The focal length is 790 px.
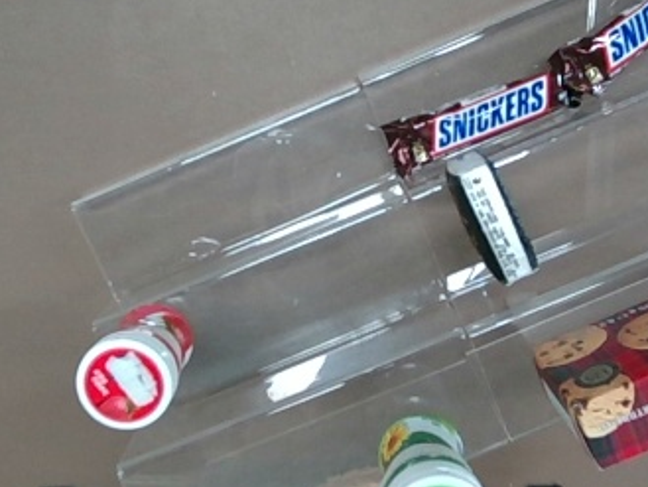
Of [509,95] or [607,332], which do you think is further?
[509,95]

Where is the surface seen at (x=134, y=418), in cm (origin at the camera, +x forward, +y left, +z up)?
(41.6, 9.9, -9.2)

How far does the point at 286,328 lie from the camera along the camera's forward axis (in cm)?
58.4

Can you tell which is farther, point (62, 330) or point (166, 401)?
point (62, 330)

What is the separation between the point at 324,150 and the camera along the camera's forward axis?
0.561m

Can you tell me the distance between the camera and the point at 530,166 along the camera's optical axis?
1.844ft

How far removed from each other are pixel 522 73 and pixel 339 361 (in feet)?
0.792

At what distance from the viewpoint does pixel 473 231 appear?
0.479 m

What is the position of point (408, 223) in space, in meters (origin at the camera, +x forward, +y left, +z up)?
(0.570, -0.062, 0.015)

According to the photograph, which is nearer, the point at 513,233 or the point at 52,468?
the point at 513,233

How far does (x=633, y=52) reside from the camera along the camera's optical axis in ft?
1.606

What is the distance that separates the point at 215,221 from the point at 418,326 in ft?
0.546

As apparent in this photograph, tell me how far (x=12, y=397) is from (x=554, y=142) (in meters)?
0.442

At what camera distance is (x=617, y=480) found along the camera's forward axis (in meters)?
0.599

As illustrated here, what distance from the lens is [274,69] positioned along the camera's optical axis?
1.820 ft

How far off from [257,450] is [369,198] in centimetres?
19.2

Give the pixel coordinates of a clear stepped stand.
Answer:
(308,251)

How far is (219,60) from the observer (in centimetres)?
55.5
